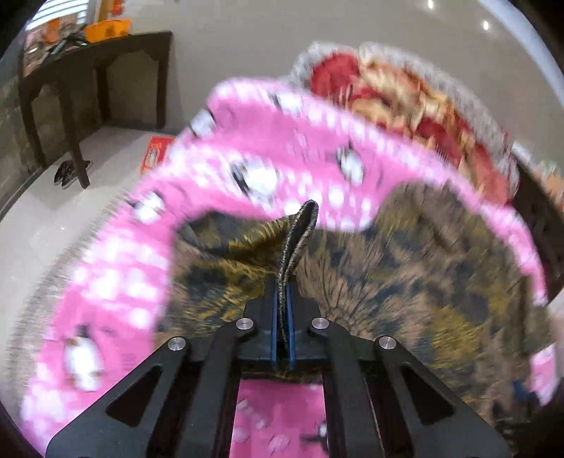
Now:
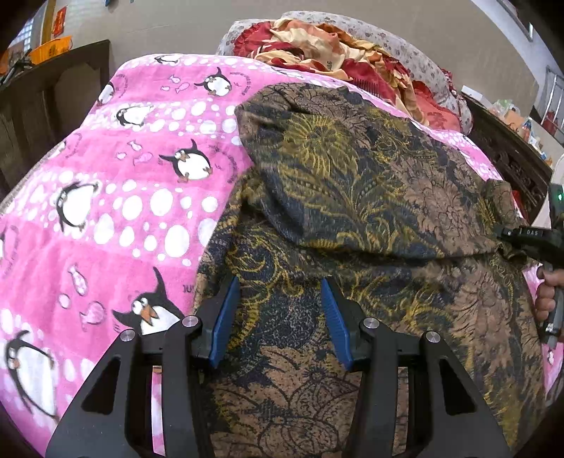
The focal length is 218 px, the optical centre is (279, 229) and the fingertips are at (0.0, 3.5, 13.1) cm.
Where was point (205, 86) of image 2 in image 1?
[339, 163]
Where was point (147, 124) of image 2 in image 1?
[277, 200]
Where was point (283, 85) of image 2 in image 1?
[412, 187]
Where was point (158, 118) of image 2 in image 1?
[290, 196]
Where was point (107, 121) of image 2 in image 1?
[218, 177]
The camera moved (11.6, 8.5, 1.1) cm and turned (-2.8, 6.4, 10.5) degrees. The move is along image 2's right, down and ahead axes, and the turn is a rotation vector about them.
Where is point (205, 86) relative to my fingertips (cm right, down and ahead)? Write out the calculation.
Same point in image 1: (339, 163)
Lens distortion: too large to triangulate
Depth by eye ≈ 21.5 cm
Right of the camera ≈ -9.1 cm
Down from the camera ≈ -17.6 cm
Offset = (right, down, depth) - fingertips = (-9.1, -17.6, 21.5) - (0.0, 3.5, 13.1) = (-9.1, -21.1, 8.4) cm
Between the fingers? no
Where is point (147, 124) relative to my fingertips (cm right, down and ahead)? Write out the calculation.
Same point in image 1: (277, 200)
Lens distortion: too large to triangulate
Depth by eye ≈ 18.3 cm
Right of the camera ≈ -14.3 cm
Down from the camera ≈ -11.4 cm
Offset = (right, down, depth) - fingertips = (-14.3, -11.4, 18.3) - (0.0, 3.5, 13.1) = (-14.3, -14.9, 5.2) cm
Between the fingers? no
